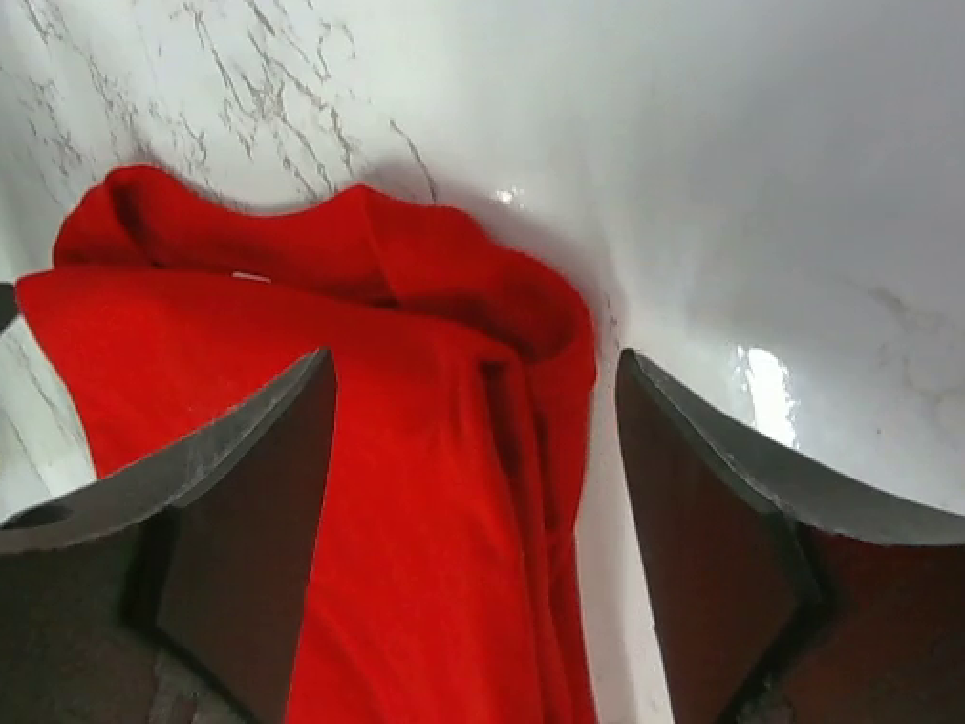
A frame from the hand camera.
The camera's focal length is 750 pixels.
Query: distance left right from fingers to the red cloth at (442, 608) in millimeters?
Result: Left by 9 mm
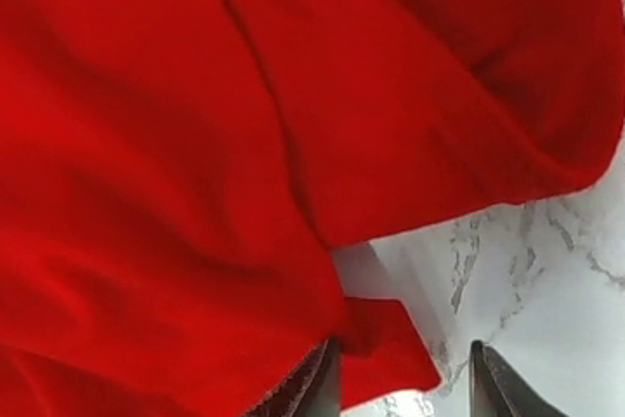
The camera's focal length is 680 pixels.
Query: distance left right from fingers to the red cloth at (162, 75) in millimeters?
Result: Left by 50 mm
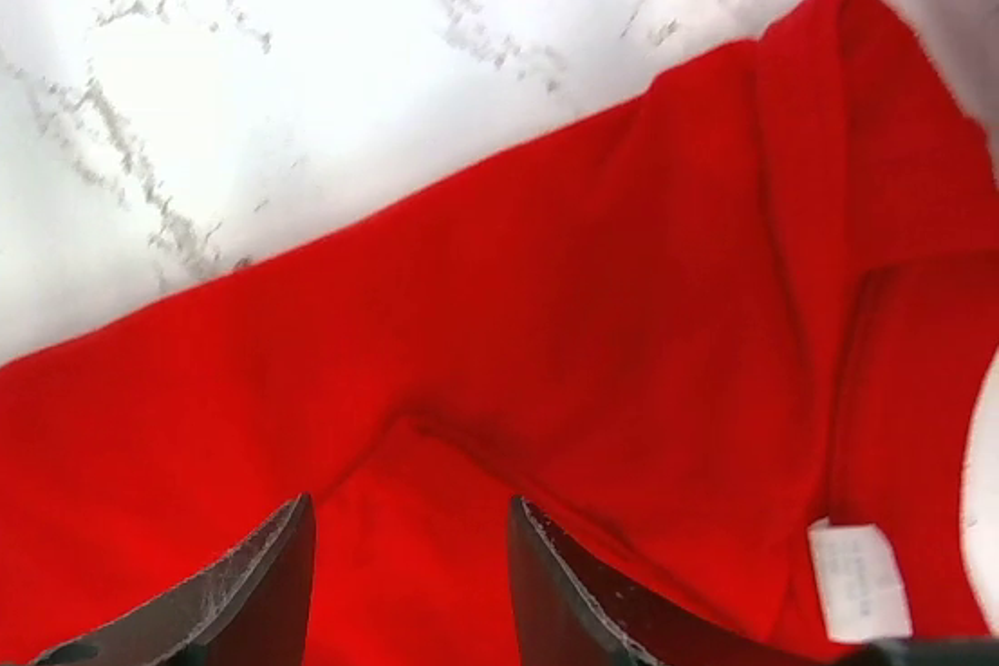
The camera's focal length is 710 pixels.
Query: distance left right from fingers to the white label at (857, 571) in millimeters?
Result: Right by 101 mm
